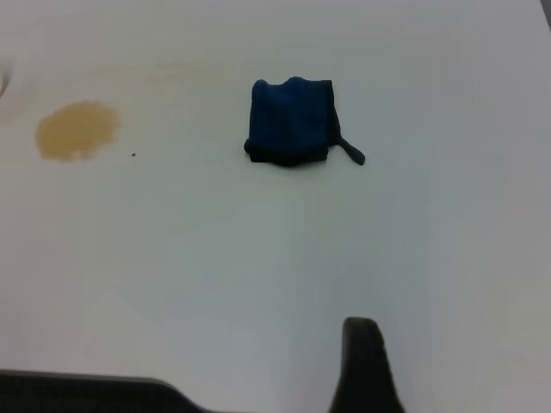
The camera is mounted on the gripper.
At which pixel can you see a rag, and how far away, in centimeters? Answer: [290, 120], 58 centimeters
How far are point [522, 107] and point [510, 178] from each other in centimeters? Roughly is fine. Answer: Around 11 centimeters, point to point.
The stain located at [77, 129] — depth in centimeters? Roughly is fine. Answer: Roughly 62 centimeters from the viewpoint.
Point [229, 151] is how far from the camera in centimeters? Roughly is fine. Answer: Around 60 centimeters.
